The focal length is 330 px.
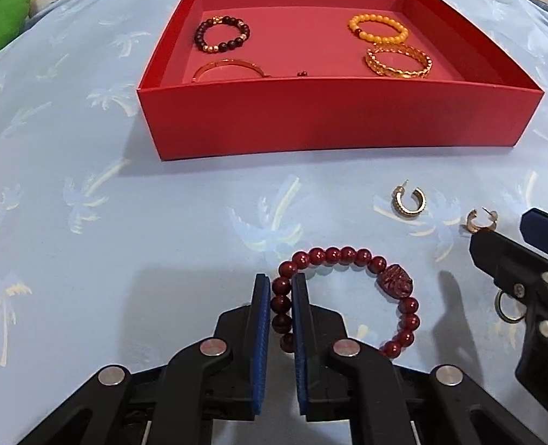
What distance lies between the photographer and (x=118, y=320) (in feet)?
0.43

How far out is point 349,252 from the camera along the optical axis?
145 millimetres

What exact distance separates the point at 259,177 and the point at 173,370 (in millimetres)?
120

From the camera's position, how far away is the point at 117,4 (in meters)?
0.32

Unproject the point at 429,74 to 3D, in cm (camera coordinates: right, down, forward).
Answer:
(12.9, -12.0, 23.4)

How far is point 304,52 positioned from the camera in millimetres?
248

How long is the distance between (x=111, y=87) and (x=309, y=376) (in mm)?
245

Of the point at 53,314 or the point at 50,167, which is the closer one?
the point at 53,314

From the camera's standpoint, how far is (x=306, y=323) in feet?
0.30

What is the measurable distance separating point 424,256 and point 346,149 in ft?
0.24

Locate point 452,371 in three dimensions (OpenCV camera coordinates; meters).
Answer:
(0.042, 0.036, 0.065)

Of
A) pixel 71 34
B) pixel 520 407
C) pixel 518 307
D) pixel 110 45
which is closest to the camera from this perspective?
pixel 520 407

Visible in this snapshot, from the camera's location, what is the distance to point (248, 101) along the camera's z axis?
150mm

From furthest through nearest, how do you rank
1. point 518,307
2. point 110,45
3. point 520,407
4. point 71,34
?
point 71,34 → point 110,45 → point 518,307 → point 520,407

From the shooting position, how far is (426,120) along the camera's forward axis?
16.5cm

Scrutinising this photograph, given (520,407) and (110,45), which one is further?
(110,45)

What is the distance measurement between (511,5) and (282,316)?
53.0 centimetres

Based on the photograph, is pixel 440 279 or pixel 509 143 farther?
pixel 509 143

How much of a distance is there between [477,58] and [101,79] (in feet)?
1.01

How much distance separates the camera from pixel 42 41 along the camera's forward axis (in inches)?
11.38

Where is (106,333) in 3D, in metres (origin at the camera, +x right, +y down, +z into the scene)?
(-0.074, 0.050, 0.129)

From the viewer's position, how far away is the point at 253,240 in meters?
0.15

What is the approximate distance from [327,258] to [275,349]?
46mm
